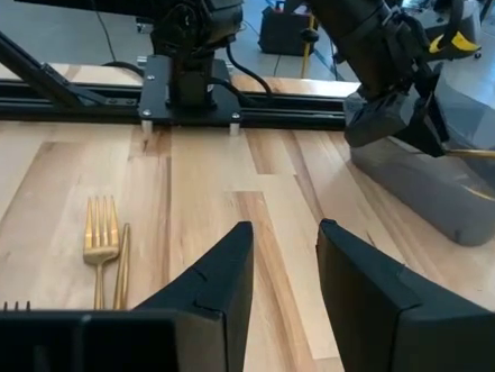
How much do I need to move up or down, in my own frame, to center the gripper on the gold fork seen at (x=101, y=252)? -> 100 millimetres down
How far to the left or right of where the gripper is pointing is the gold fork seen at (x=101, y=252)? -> 129 millimetres left
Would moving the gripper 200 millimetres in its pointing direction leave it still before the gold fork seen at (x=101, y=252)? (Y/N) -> N
